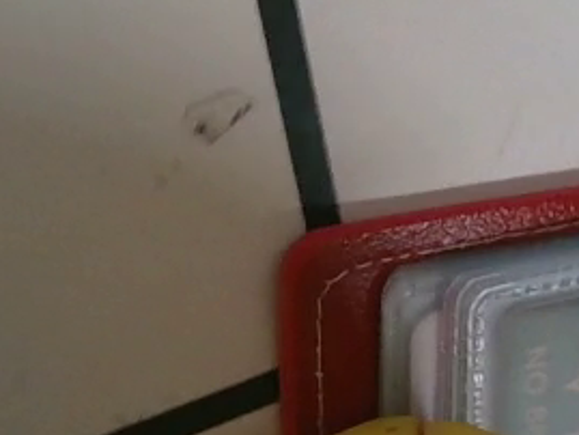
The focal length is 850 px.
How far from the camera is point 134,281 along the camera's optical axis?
0.09 metres

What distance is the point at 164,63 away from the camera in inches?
3.12

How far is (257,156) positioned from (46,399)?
3.0 cm

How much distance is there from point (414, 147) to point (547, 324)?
26mm

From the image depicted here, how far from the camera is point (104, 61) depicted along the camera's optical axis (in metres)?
0.08

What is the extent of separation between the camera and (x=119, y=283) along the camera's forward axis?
0.08m

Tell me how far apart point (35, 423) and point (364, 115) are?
0.04 m

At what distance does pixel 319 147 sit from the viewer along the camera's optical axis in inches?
3.40

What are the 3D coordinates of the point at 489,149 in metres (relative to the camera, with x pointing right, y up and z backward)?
(0.022, 0.008, -0.093)

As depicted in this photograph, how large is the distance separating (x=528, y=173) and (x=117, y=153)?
4.5 centimetres

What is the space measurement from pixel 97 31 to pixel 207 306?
0.095ft

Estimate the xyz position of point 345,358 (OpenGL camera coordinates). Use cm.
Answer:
(0.6, -1.5, -9.1)

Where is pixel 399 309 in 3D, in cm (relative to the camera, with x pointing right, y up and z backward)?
(1.2, -1.0, -9.0)

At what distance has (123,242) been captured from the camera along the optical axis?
8.3cm

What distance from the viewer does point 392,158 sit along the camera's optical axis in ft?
0.29

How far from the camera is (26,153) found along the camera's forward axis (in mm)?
78

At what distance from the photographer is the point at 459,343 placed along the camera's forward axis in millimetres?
91

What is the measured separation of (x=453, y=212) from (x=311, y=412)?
26 mm
